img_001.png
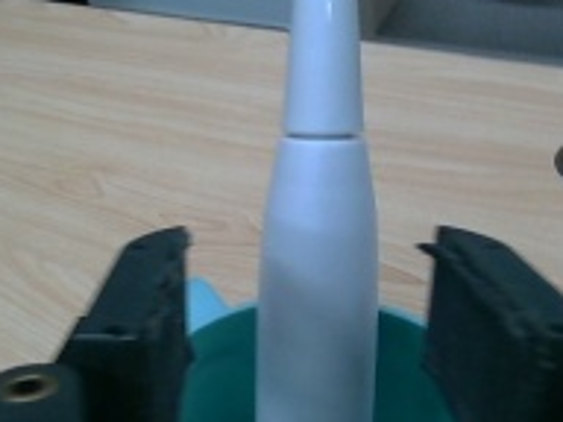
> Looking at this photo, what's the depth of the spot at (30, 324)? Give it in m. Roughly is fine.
About 0.27 m.
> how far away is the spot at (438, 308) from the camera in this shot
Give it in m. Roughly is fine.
About 0.10 m.
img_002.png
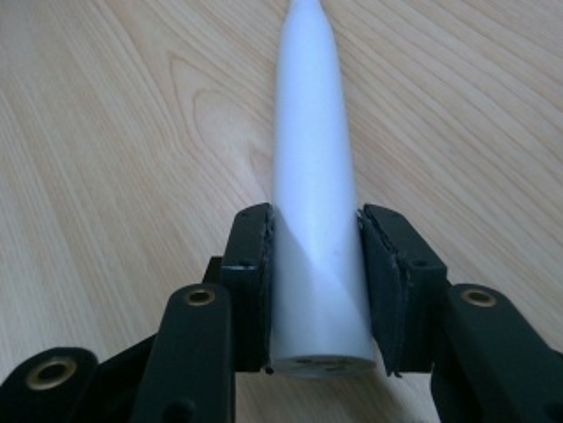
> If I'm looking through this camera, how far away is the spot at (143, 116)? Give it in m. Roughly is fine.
About 0.17 m.
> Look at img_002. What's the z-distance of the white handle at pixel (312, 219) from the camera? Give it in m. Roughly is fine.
About 0.09 m.
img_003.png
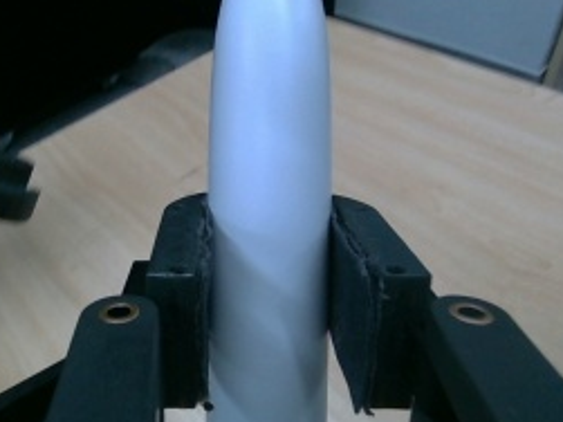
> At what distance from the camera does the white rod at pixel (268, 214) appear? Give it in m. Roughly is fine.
About 0.09 m.
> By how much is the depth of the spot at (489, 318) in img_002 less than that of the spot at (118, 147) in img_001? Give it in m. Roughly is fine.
0.30 m.
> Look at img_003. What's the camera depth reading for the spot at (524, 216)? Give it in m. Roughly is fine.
About 0.35 m.
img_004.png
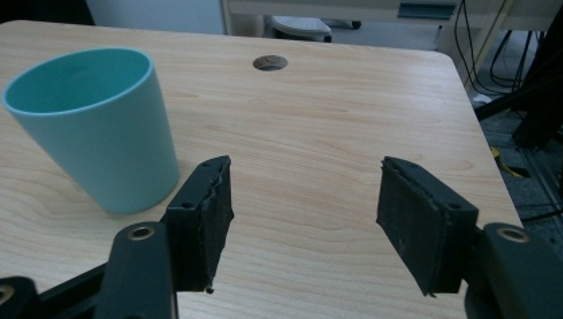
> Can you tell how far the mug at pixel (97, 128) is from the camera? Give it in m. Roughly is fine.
About 0.17 m.
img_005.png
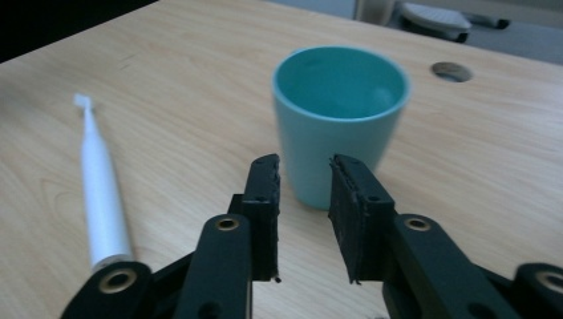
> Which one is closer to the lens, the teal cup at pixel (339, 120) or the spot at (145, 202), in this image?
The teal cup at pixel (339, 120).
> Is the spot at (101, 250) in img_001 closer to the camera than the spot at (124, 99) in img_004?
No.
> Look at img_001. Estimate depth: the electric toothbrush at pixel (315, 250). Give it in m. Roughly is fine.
About 0.12 m.
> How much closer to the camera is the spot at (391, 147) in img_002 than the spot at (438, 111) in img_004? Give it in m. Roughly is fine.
0.17 m.
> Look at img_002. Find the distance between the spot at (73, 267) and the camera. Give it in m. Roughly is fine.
About 0.13 m.
